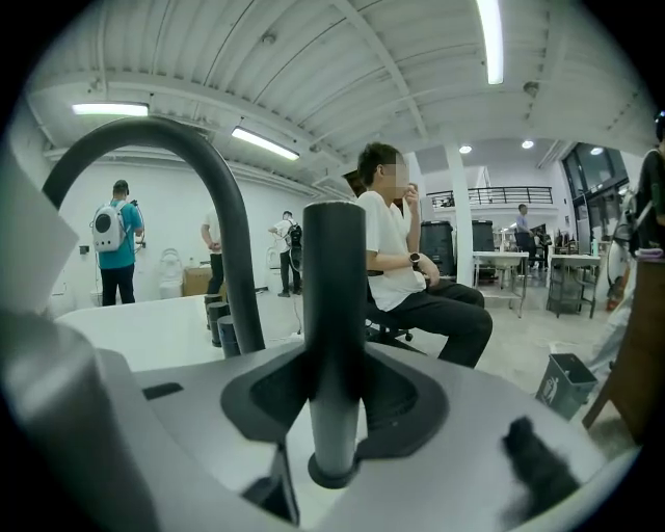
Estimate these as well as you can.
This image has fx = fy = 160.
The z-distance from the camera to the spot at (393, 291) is 0.75 m.
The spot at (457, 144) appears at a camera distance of 1.72 m.
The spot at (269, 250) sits 3.50 m from the camera.
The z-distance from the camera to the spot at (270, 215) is 3.54 m.
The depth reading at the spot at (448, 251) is 2.30 m.
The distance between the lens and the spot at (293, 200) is 4.04 m.
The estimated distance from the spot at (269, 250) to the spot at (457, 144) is 4.21 m.
